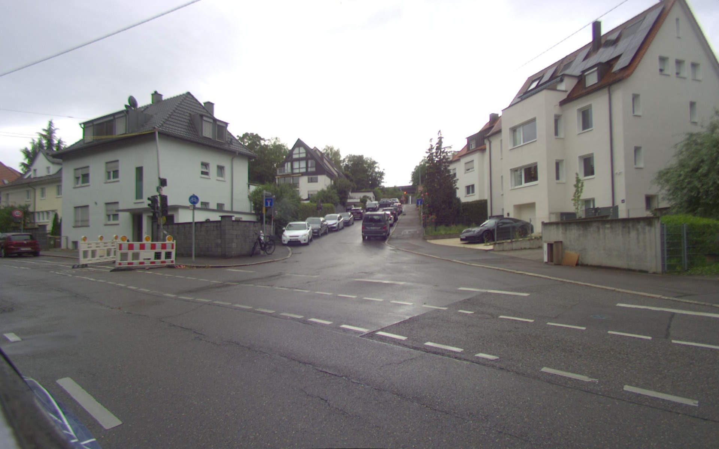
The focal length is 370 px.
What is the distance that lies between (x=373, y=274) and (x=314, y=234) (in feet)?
61.4

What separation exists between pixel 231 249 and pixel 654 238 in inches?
619

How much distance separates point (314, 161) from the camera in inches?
2710

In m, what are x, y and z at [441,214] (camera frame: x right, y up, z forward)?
(7.21, 0.72, 30.79)

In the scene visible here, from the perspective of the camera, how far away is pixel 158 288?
999cm

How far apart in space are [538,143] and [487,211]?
9971 mm

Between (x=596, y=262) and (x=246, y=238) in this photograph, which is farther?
(x=246, y=238)

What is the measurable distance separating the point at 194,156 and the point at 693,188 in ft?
88.8

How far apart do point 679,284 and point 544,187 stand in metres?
18.0

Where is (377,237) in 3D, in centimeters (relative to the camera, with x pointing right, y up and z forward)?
(170, -101, 2732)

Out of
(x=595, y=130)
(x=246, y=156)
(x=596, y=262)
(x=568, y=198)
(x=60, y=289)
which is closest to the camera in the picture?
(x=60, y=289)

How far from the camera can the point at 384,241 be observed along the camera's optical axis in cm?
2739

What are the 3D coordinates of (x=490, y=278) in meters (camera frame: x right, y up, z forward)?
(3.66, -1.44, 10.05)

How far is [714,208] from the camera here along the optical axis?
38.5ft

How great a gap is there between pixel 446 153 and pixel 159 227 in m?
22.8

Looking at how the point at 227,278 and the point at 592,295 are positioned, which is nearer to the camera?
the point at 592,295

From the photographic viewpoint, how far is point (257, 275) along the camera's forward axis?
12639 mm

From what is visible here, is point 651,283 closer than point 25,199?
Yes

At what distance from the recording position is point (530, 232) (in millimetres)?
20326

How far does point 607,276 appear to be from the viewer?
9799 millimetres

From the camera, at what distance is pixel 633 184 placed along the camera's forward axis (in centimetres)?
2134

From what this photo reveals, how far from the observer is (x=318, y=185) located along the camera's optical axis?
6852 cm

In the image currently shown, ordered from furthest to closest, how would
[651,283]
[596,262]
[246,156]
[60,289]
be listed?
[246,156] > [596,262] > [60,289] > [651,283]
